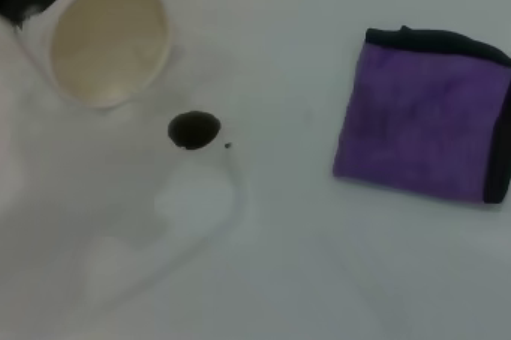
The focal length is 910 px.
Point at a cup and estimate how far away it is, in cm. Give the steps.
Pixel: (101, 39)
Edges: (47, 78), (163, 4)
Span in the image = √((163 - 47)² + (78 - 4)²) = 138 px
Actual span ≈ 8.9 cm
Depth = focal length × actual span / span in the image = 910 × 8.9 / 138 = 58.7 cm
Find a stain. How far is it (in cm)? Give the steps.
Pixel: (192, 131)
Edges: (168, 131), (219, 131)
Span in the image = 219 - 168 = 51 px
Actual span ≈ 3.4 cm
Depth = focal length × actual span / span in the image = 910 × 3.4 / 51 = 60.7 cm
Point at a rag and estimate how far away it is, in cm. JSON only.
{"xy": [432, 125], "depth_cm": 58.0}
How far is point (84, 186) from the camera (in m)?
0.58
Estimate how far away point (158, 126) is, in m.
0.60
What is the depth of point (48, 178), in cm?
58.3
